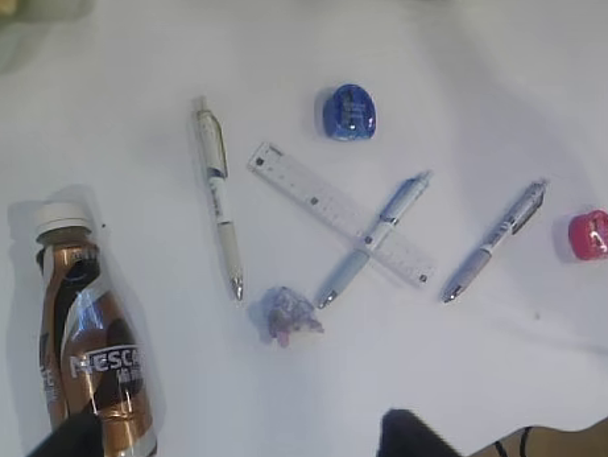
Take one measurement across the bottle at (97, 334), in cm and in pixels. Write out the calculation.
Physical span ≈ 5.3 cm
Opposite edges: (39, 346), (130, 328)
Span in the image = sqrt((130 - 39)^2 + (346 - 328)^2) = 93 px
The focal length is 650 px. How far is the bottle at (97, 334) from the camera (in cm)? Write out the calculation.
Depth = focal length * physical span / span in the image = 650 * 5.3 / 93 = 37.0 cm
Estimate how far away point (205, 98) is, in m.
0.47
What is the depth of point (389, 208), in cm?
50.3
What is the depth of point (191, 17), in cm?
48.6
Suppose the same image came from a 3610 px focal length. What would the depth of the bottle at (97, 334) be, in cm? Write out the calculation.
Depth = focal length * physical span / span in the image = 3610 * 5.3 / 93 = 205.7 cm
